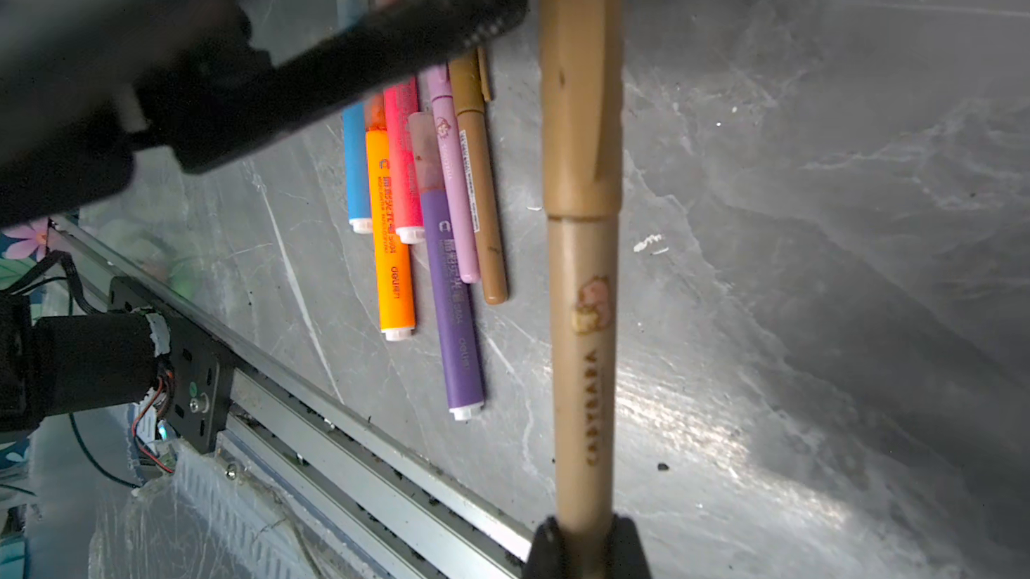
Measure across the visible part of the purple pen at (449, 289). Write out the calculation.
Actual size ≈ 13.3 cm
Edges: (425, 112), (468, 418)
Size in the image = sqrt((468 - 425)^2 + (418 - 112)^2) = 309 px
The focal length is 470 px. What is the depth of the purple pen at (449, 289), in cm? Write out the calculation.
Depth = focal length * actual size / size in the image = 470 * 13.3 / 309 = 20.2 cm
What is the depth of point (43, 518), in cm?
51.3
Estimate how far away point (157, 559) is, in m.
0.371
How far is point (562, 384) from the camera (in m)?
0.079
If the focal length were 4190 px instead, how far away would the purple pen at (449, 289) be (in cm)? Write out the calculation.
Depth = focal length * actual size / size in the image = 4190 * 13.3 / 309 = 180.3 cm
